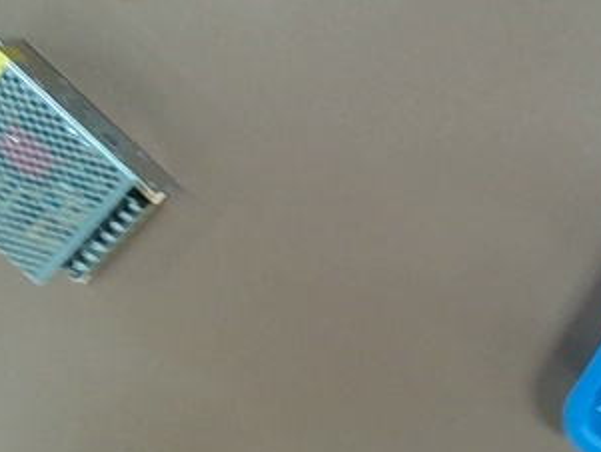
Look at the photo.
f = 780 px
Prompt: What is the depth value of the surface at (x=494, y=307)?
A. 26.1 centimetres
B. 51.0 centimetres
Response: B

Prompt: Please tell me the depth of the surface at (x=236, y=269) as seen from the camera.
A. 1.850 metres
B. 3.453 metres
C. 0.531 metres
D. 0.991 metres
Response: C

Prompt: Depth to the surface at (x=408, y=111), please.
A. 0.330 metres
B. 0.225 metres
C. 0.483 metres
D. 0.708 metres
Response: C

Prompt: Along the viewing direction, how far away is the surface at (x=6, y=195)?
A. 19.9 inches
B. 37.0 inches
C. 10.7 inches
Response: A

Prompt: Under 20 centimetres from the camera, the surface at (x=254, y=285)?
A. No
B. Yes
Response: A

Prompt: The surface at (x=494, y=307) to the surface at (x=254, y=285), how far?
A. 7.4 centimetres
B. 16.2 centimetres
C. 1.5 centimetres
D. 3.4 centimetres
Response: B

